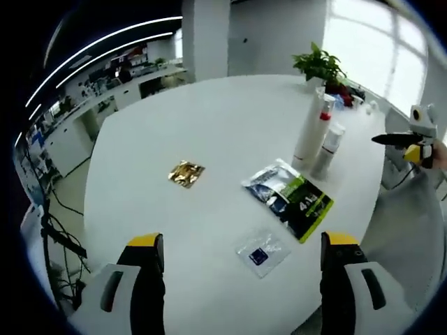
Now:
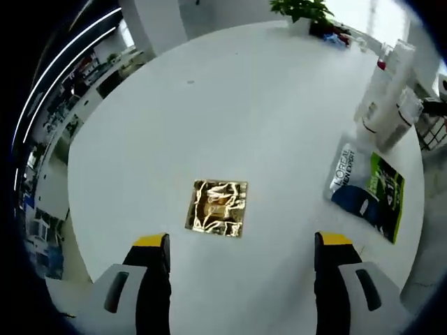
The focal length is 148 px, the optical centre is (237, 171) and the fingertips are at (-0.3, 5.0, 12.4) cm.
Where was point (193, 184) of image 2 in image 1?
[179, 162]
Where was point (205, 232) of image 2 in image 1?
[175, 182]
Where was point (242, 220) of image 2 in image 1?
[193, 183]
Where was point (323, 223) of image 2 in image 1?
[235, 199]
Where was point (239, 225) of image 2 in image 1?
[191, 184]
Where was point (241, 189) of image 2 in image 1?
[200, 170]
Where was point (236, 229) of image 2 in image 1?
[189, 185]
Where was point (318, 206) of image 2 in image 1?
[237, 189]
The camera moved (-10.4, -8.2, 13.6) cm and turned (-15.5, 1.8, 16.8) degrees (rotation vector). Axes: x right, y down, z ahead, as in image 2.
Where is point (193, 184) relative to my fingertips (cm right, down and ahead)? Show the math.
Match in image 1: (179, 162)
Lens distortion: small
With the camera's turn undone = (179, 162) rotated by (15.5, -1.8, -16.8) degrees = (165, 140)
Disparity in y = 140 - 184 = -44 px
Pixels from centre = 140 - 171 = -31 px
Depth = (focal length * move down - pixels from centre * move ahead) / disparity = (148 * (-8.2) - (-31) * 13.6) / (-44) = (-1213.6 - (-421.6)) / (-44) = -792 / (-44) = 18.0 cm
Right of the camera ~ -5.5 cm
Down from the camera ~ 1.6 cm
From the fingertips = (right, down, depth) - fingertips = (-5.5, 1.6, 18.0) - (-0.3, 5.0, 12.4) = (-5.2, -3.4, 5.6) cm
Between the fingers? no
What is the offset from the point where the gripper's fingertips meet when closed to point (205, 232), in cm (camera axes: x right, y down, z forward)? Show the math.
Match in image 1: (175, 182)
Lens distortion: small
With the camera's turn undone = (175, 182) rotated by (15.5, -1.8, -16.8) degrees = (170, 161)
Disparity in y = 161 - 232 = -71 px
Pixels from centre = 161 - 171 = -10 px
Depth = (focal length * move down - pixels from centre * move ahead) / disparity = (148 * (-8.2) - (-10) * 13.6) / (-71) = (-1213.6 - (-136)) / (-71) = -1077.6 / (-71) = 15.2 cm
Right of the camera ~ -3.5 cm
Down from the camera ~ 6.6 cm
From the fingertips = (right, down, depth) - fingertips = (-3.5, 6.6, 15.2) - (-0.3, 5.0, 12.4) = (-3.2, 1.6, 2.8) cm
Between the fingers? no
